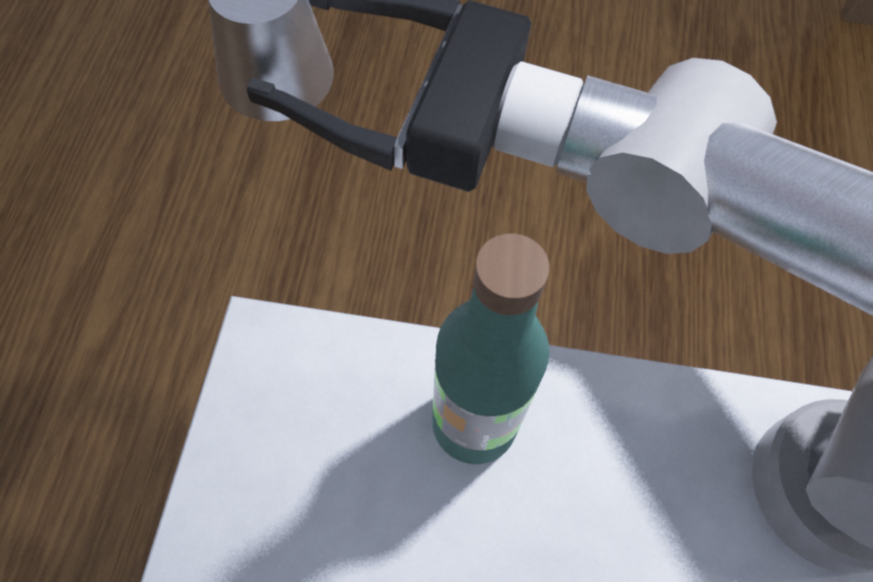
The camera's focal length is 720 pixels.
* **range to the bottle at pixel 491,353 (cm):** 34.0
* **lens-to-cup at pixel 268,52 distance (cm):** 45.1
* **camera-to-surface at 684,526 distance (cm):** 47.5
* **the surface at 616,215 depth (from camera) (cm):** 45.8
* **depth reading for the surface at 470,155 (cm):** 42.1
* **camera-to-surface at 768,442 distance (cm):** 47.6
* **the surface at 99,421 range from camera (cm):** 139.5
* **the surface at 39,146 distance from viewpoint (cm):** 167.8
